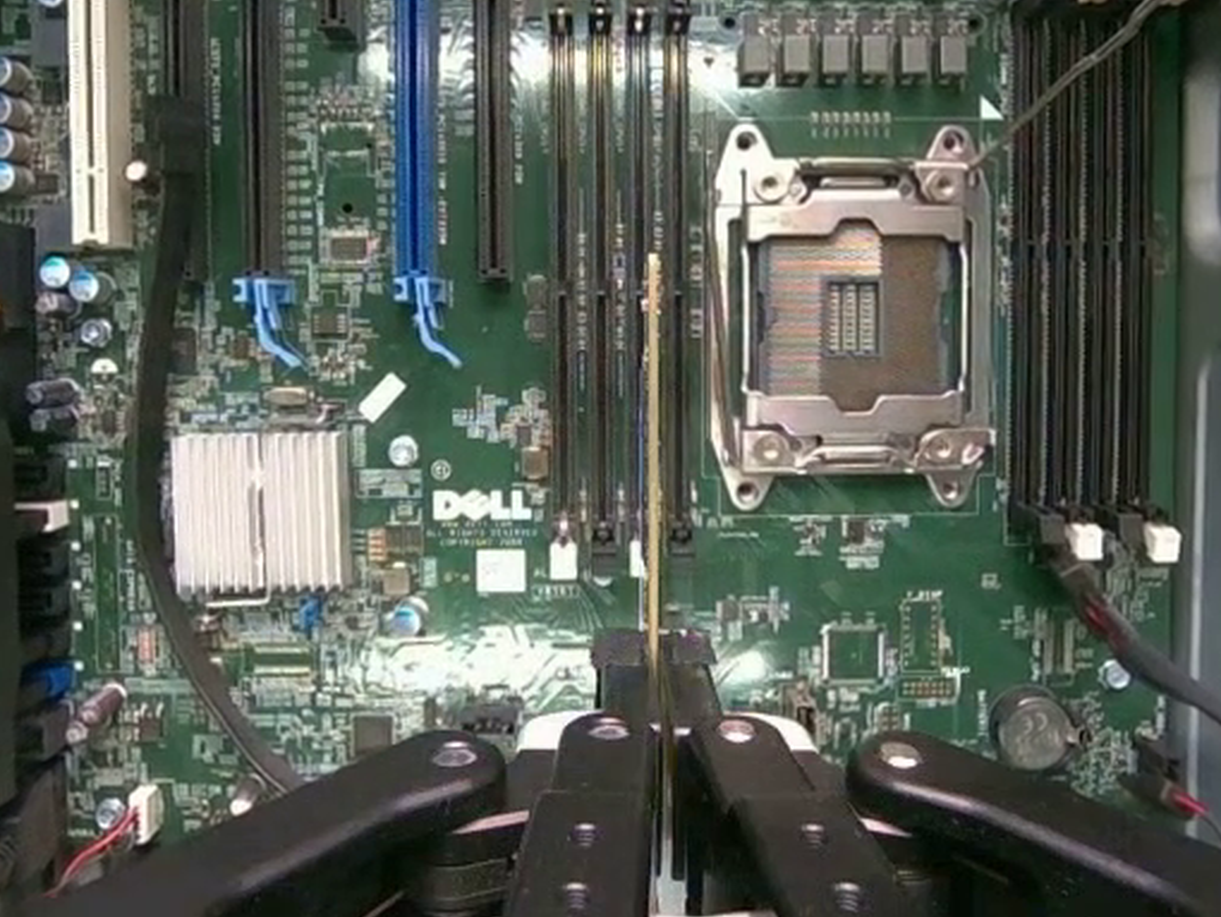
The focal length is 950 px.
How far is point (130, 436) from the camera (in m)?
0.255
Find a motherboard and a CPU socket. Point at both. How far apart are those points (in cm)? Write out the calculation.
Motherboard: at (523, 56), depth: about 25.3 cm
CPU socket: at (848, 264), depth: about 25.4 cm
Difference across the image: about 10.4 cm
Depth difference = 25.4 - 25.3 = 0.1 cm
Straight-line distance = sqrt(difference across the image^2 + depth difference^2) = sqrt(10.4^2 + 0.1^2) = 10.4 cm
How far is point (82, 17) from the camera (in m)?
0.237
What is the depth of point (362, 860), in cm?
8.8
